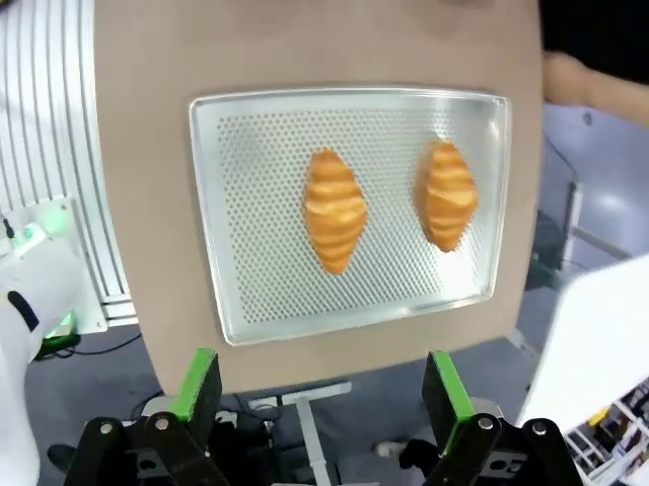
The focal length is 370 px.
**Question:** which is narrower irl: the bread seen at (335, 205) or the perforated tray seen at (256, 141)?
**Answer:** bread

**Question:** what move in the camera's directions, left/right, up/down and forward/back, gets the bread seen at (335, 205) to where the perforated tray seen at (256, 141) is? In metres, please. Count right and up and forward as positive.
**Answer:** -0.087, 0.072, -0.003

